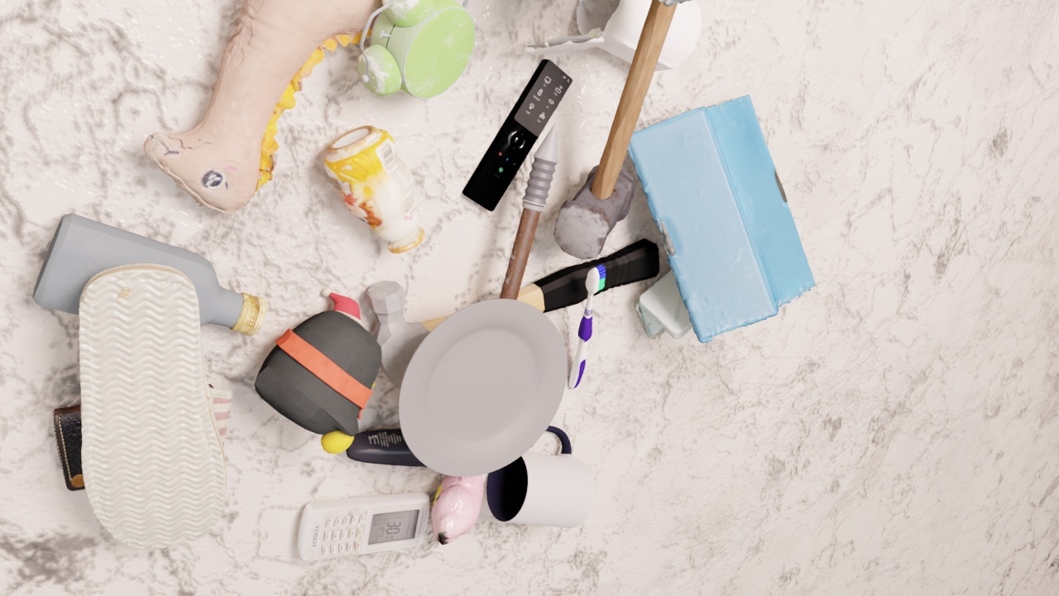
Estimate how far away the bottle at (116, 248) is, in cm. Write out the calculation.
Opposite edges: (45, 256), (260, 324)
True size ≈ 17.9 cm
Size in the image = √((260 - 45)² + (324 - 256)²) = 225 px
Focal length ≈ 760 px
Distance = focal length · true size / size in the image = 760 · 17.9 / 225 = 60.5 cm
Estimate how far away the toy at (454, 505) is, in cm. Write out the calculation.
Opposite edges: (461, 477), (448, 543)
True size ≈ 7.2 cm
Size in the image = √((461 - 448)² + (543 - 477)²) = 67 px
Distance = focal length · true size / size in the image = 760 · 7.2 / 67 = 81.7 cm
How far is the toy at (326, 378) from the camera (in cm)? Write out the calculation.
Opposite edges: (354, 299), (297, 425)
True size ≈ 12.2 cm
Size in the image = √((354 - 297)² + (425 - 299)²) = 138 px
Distance = focal length · true size / size in the image = 760 · 12.2 / 138 = 67.2 cm
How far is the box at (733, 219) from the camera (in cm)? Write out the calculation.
Opposite edges: (683, 112), (758, 322)
True size ≈ 23.4 cm
Size in the image = √((758 - 683)² + (322 - 112)²) = 223 px
Distance = focal length · true size / size in the image = 760 · 23.4 / 223 = 79.7 cm
